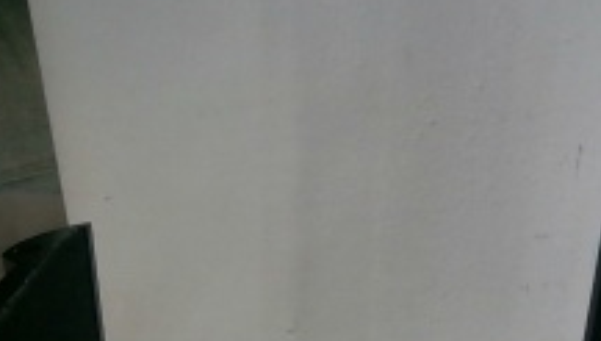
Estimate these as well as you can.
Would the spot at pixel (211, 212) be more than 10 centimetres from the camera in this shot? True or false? True.
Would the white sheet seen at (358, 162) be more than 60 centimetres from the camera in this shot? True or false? False.
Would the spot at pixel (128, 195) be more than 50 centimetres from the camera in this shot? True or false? False.
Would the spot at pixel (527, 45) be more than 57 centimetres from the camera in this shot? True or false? False.
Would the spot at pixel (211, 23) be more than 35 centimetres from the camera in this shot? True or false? False.
